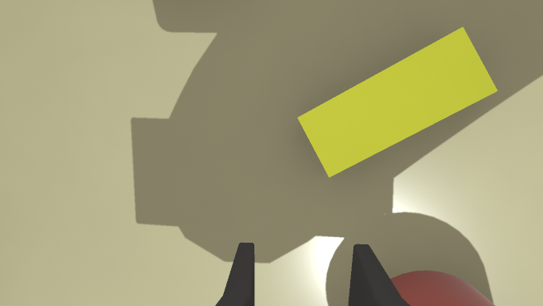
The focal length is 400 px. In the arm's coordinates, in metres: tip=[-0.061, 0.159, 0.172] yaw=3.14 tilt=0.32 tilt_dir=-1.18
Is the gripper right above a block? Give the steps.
Block: pixel (397, 102)
Going straight down, the gripper lands at: (309, 226)
Error right in the picture ≈ 0.036 m
Error up in the picture ≈ 0.057 m
Picture right, in the arm's axes = (cos(yaw), sin(yaw)) = (cos(3.14), sin(3.14)) = (-1.000, 0.002)
Picture up, in the arm's axes = (-sin(yaw), cos(yaw)) = (-0.002, -1.000)
Move = error right × picture right + error up × picture up = 0.036 × (-1.000, 0.002) + 0.057 × (-0.002, -1.000) = (-0.036, -0.057) m
Target = tip + move = (-0.061, 0.159) + (-0.036, -0.057) = (-0.097, 0.102) m
Length of the move = √((-0.036)² + (-0.057)²) = 0.067 m
Lined up (within 0.02 m)? 0.067 ≥ 0.02, so no
